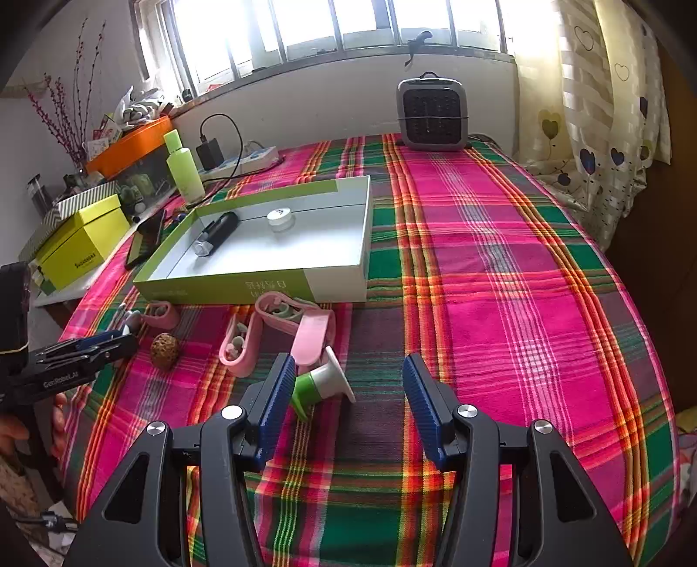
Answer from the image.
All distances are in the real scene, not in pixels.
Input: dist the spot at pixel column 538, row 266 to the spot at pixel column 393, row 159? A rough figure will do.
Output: 12 inches.
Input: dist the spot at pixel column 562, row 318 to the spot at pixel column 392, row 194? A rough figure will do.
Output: 9 inches.
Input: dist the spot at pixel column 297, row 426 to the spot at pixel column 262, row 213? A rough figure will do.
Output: 10 inches.
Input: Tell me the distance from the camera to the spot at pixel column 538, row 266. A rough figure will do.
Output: 7 inches.
